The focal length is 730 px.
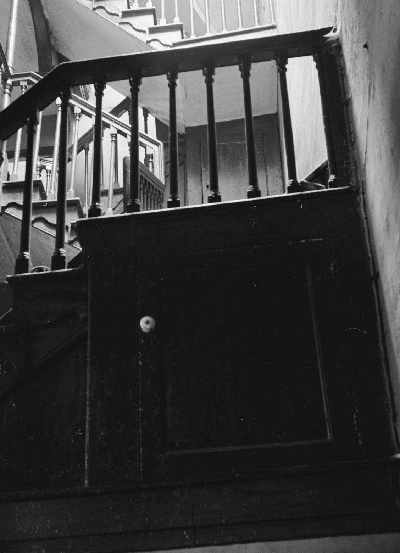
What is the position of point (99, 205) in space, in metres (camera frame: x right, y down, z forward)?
(-0.37, -0.26, 2.64)

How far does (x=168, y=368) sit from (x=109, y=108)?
668cm

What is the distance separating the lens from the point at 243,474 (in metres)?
2.14

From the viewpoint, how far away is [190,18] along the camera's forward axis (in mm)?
7246

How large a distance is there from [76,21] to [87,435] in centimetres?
583

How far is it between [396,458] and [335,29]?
1637 millimetres

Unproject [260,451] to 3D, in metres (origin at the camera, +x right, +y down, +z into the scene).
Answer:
(0.18, 0.51, 2.19)

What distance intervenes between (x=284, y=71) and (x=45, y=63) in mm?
5492

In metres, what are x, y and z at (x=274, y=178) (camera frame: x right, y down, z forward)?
(0.71, -0.94, 6.93)

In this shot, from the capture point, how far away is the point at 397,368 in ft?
6.81

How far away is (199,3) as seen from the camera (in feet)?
27.5

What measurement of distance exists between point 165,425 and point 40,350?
52 centimetres

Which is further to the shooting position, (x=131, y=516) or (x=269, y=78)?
(x=269, y=78)

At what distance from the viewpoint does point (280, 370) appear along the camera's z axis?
2280mm

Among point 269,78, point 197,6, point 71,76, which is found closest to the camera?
point 71,76

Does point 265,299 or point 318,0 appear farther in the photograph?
point 318,0

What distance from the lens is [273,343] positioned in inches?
91.2

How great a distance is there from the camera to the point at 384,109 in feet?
6.53

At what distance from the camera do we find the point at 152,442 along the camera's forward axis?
2.25m

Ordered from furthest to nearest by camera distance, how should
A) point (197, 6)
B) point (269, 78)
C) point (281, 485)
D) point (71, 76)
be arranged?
1. point (197, 6)
2. point (269, 78)
3. point (71, 76)
4. point (281, 485)

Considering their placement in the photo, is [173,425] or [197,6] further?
[197,6]

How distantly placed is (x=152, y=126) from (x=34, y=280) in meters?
5.18

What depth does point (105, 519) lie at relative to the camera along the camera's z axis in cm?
217
